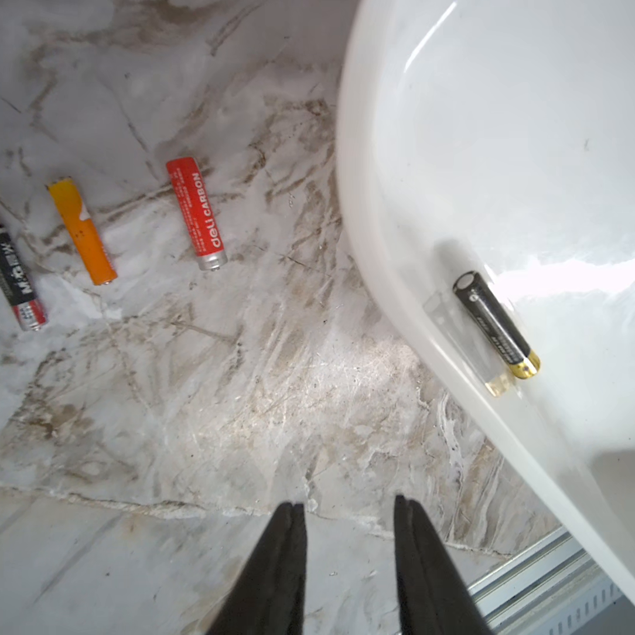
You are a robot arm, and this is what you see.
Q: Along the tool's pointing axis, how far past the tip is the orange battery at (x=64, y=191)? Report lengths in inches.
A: about 4.1 in
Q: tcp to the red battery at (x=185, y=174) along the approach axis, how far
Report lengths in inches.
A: about 4.6 in
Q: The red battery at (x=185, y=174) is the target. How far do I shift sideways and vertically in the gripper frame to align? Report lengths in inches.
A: 2.9 in left, 2.1 in up
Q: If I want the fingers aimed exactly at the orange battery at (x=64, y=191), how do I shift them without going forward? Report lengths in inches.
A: 4.7 in left, 2.0 in up
